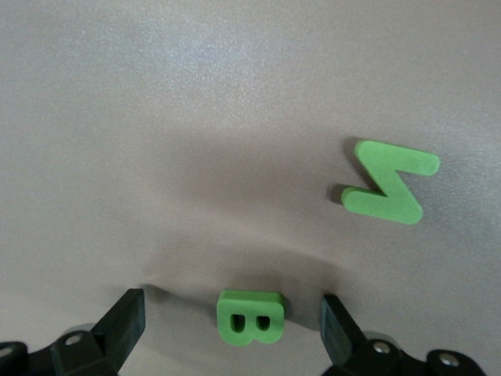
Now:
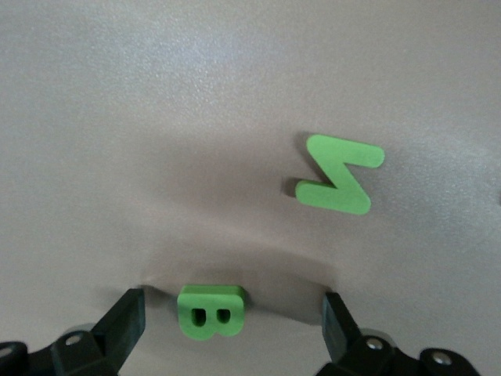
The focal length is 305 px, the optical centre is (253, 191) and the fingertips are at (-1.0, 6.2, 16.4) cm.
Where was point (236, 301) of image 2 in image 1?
[277, 309]
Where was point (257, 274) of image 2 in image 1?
[298, 282]
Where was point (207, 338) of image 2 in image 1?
[245, 344]
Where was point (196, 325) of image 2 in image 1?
[235, 331]
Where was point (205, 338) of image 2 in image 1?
[243, 344]
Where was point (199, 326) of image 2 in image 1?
[237, 332]
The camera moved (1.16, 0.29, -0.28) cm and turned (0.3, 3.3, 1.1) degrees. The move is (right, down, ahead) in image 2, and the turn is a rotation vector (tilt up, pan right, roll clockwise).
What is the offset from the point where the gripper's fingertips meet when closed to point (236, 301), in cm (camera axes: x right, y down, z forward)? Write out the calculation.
Same point in image 1: (277, 309)
Lens distortion: small
Without the rotation = (277, 309) rotated by (-0.3, -3.3, -1.1) degrees = (262, 310)
Disparity in x = 262 − 236 = 26 px
Pixels from centre = 262 − 253 = 9 px
Depth = (focal length × move right − pixels from centre × move ahead) / disparity = (305 × 1.16 − 9 × (-0.28)) / 26 = (353.8 − (-2.52)) / 26 = 356.32 / 26 = 13.7 cm
Right of the camera = (x − centre x) × depth / focal length = (236 − 253) × 13.7 / 305 = -0.8 cm
Down from the camera = (y − centre y) × depth / focal length = (301 − 191) × 13.7 / 305 = 4.9 cm
From the fingertips = (right, down, depth) − fingertips = (-0.8, 4.9, 13.7) − (-1.0, 6.2, 16.4) = (0.2, -1.3, -2.7) cm
Between the fingers? maybe
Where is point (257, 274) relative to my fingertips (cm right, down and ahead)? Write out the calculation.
Same point in image 1: (298, 282)
Lens distortion: small
Without the rotation = (298, 282) rotated by (-0.3, -3.3, -1.1) degrees = (282, 282)
Disparity in x = 282 − 257 = 25 px
Pixels from centre = 282 − 253 = 29 px
Depth = (focal length × move right − pixels from centre × move ahead) / disparity = (305 × 1.16 − 29 × (-0.28)) / 25 = (353.8 − (-8.12)) / 25 = 361.92 / 25 = 14.5 cm
Right of the camera = (x − centre x) × depth / focal length = (257 − 253) × 14.5 / 305 = 0.2 cm
Down from the camera = (y − centre y) × depth / focal length = (274 − 191) × 14.5 / 305 = 3.9 cm
From the fingertips = (right, down, depth) − fingertips = (0.2, 3.9, 14.5) − (-1.0, 6.2, 16.4) = (1.2, -2.3, -1.9) cm
Between the fingers? no
